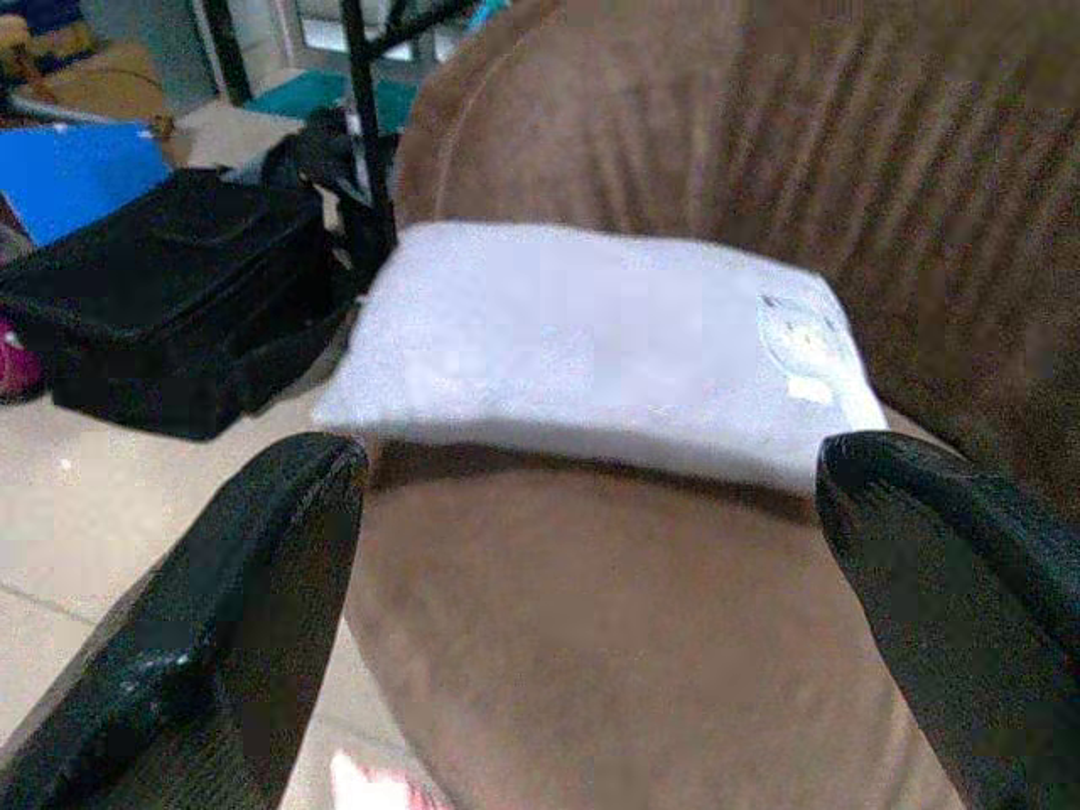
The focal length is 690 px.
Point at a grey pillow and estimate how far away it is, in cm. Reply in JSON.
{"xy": [591, 346], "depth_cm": 49.5}
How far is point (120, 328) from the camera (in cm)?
93.6
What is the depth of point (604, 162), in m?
0.679
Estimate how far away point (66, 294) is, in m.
0.998
